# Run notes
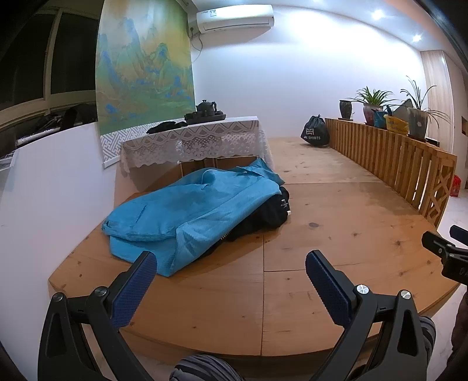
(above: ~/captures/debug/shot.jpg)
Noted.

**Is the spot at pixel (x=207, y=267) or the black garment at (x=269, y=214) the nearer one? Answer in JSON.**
{"answer": "spot at pixel (x=207, y=267)"}

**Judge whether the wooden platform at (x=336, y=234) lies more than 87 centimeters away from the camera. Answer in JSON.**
{"answer": false}

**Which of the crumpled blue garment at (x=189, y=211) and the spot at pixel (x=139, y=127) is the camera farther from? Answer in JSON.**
{"answer": "spot at pixel (x=139, y=127)"}

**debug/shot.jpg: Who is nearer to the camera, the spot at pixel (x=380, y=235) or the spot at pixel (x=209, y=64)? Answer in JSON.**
{"answer": "spot at pixel (x=380, y=235)"}

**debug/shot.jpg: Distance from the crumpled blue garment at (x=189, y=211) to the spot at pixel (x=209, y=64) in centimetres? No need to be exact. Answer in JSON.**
{"answer_cm": 191}

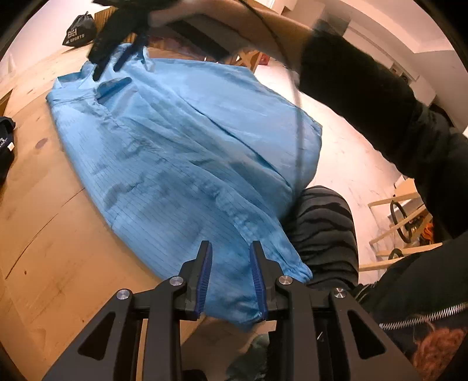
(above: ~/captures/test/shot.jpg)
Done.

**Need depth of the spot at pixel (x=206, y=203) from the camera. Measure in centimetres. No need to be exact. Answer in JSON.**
{"answer_cm": 18}

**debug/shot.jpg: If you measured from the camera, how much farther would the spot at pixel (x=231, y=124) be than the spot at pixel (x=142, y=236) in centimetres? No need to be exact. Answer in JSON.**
{"answer_cm": 20}

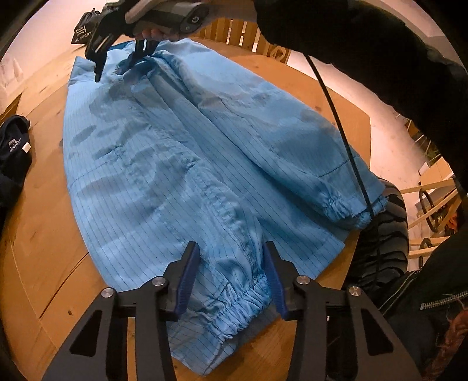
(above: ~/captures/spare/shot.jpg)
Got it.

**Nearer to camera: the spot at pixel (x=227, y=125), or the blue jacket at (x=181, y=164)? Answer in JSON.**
{"answer": "blue jacket at (x=181, y=164)"}

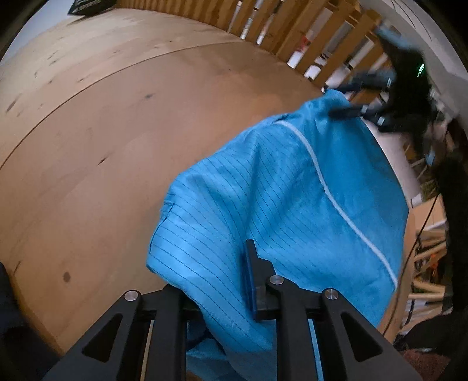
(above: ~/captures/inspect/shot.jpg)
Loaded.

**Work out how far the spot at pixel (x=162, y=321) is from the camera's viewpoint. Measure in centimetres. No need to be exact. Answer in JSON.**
{"answer_cm": 6}

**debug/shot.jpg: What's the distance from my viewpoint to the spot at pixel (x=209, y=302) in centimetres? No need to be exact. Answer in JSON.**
{"answer_cm": 31}

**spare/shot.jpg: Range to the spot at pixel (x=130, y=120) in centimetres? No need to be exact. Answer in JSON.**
{"answer_cm": 16}

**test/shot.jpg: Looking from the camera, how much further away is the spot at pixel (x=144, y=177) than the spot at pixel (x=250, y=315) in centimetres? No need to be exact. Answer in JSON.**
{"answer_cm": 4}

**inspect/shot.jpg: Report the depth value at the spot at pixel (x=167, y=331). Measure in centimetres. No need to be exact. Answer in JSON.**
{"answer_cm": 5}

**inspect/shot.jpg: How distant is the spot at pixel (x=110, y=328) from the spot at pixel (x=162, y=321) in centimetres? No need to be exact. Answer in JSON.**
{"answer_cm": 3}

